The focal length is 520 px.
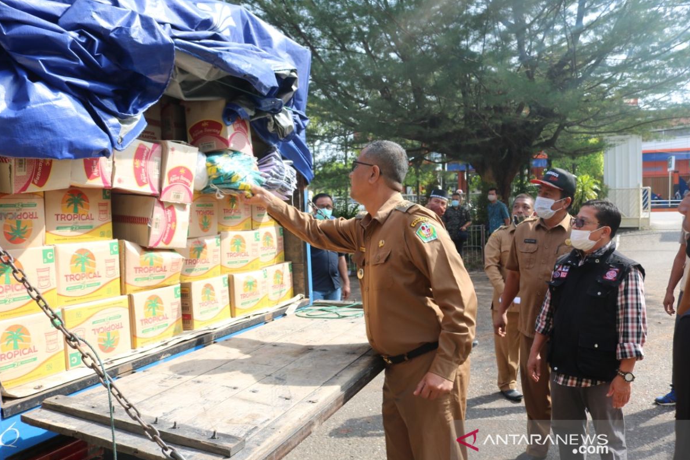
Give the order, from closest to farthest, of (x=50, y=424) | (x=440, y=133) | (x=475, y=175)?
(x=50, y=424), (x=440, y=133), (x=475, y=175)

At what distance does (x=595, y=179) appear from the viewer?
21.5m

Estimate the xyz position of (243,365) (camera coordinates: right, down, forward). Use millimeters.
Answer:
(-518, 691, 2634)

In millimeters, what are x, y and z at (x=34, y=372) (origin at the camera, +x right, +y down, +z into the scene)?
(-1341, 616, 2233)

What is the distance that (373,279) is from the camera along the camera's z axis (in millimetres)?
2683

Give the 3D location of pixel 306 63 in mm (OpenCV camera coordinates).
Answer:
(-302, -1304, 4057)

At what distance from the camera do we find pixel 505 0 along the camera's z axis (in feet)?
29.2

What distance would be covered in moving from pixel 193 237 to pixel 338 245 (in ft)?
2.91

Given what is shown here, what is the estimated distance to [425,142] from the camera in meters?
11.7

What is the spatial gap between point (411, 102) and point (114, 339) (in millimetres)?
8799

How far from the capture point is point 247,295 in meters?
3.45

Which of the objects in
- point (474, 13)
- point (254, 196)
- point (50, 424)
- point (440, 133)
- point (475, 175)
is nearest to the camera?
point (50, 424)

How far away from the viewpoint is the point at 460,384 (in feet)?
8.67

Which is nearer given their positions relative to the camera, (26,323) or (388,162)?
(26,323)

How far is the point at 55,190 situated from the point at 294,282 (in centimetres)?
194

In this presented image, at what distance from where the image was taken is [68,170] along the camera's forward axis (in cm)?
230

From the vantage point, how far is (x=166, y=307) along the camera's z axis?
2.91 meters

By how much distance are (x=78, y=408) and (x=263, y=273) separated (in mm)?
1697

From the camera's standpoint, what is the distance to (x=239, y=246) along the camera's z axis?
135 inches

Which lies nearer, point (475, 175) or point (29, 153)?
point (29, 153)

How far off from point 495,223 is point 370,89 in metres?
4.14

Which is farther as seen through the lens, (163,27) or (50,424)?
(163,27)

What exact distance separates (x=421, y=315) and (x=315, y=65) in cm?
837
